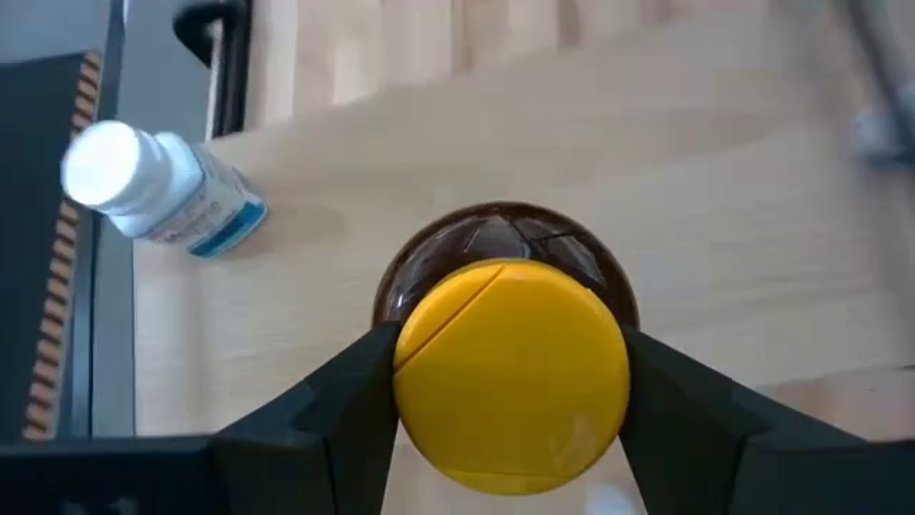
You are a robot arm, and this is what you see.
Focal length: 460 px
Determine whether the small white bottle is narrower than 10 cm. yes
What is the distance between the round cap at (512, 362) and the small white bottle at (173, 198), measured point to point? 20.5 cm
